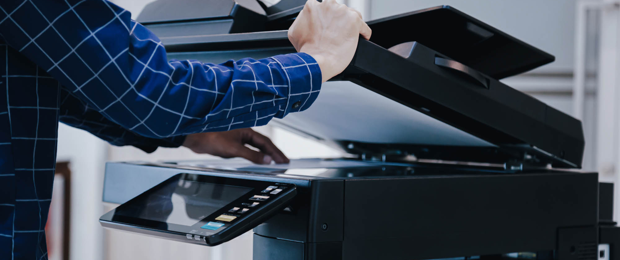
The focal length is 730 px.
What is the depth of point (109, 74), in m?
0.878
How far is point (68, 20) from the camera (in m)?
0.867
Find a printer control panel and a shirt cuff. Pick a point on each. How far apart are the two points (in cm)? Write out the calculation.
Printer control panel: at (201, 209), depth ≈ 101.5 cm
Shirt cuff: at (299, 81), depth ≈ 99.0 cm
Difference in the image plane ≈ 22.2 cm
Depth difference = 101.5 − 99.0 = 2.5 cm
Straight-line distance = √(difference in the image plane² + depth difference²) = √(22.2² + 2.5²) = 22.3 cm
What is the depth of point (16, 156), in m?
0.939
